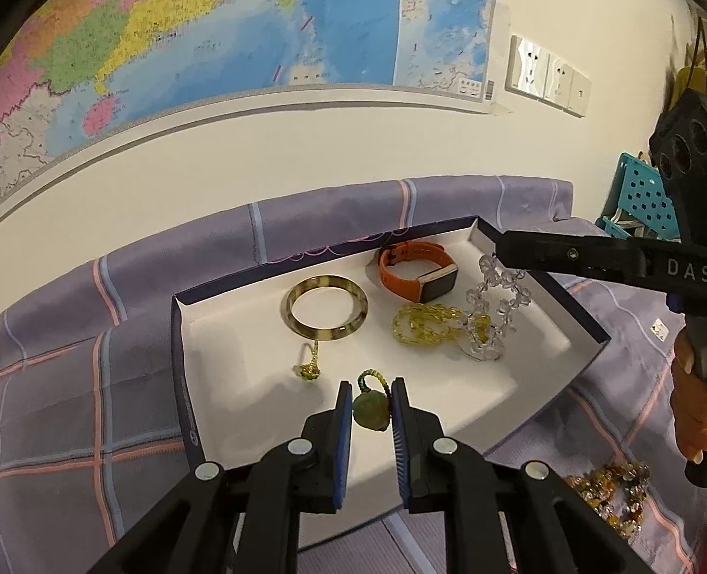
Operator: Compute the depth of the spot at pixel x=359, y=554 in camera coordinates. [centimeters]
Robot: Approximately 10.8 cm.
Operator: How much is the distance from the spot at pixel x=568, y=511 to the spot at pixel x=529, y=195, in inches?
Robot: Approximately 19.5 in.
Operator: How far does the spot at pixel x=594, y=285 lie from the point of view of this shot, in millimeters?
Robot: Approximately 276 mm.
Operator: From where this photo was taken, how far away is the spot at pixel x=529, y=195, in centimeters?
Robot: Approximately 42.2 cm.
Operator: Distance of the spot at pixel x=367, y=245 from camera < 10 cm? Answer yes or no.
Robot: No.
